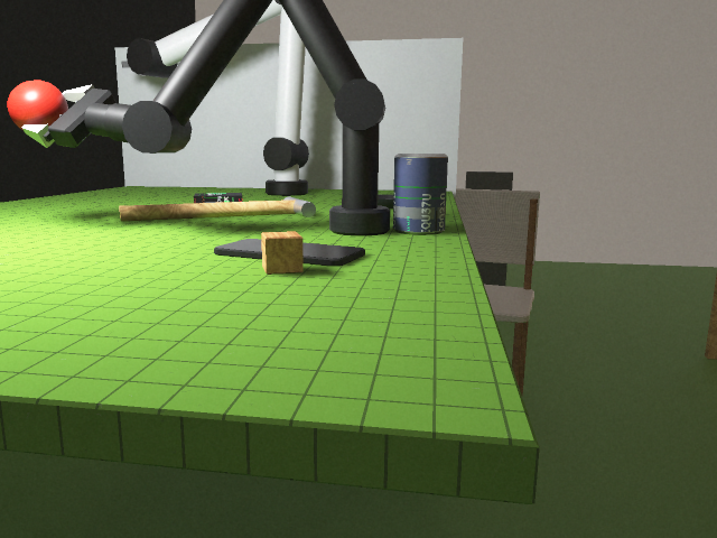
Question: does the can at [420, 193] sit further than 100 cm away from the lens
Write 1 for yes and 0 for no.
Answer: 0

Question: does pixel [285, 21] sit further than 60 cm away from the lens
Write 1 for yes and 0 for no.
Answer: 1

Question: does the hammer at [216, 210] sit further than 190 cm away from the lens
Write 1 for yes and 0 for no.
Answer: 0

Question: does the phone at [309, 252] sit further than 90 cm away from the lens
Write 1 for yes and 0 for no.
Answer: 0

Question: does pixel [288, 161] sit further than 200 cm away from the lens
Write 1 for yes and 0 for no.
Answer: 0

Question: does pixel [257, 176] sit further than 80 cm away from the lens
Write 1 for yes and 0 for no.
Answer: 1

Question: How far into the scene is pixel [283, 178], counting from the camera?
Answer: 141.4 cm

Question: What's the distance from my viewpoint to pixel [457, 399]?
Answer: 28.0 cm

